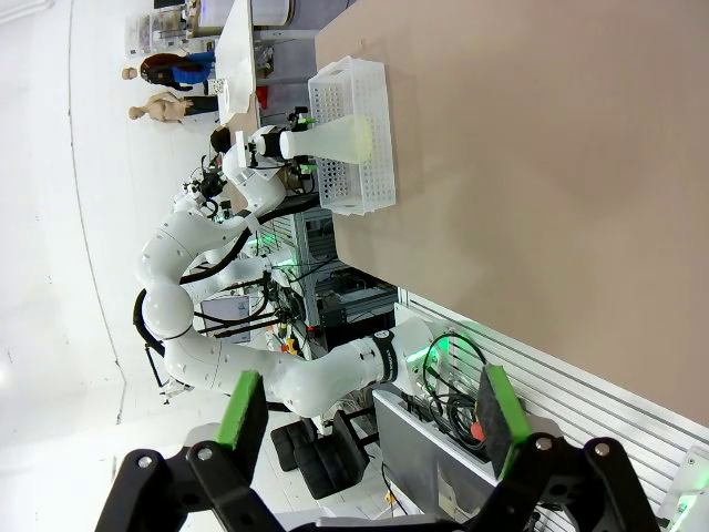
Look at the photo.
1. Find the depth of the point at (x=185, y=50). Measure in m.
3.55
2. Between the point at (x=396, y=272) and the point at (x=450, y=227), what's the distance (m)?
0.20
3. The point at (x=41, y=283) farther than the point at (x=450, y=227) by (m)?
2.81
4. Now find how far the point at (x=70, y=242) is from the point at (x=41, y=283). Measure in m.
0.58
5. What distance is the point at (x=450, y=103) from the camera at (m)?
0.55
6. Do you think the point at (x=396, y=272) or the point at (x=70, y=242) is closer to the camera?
point at (x=396, y=272)
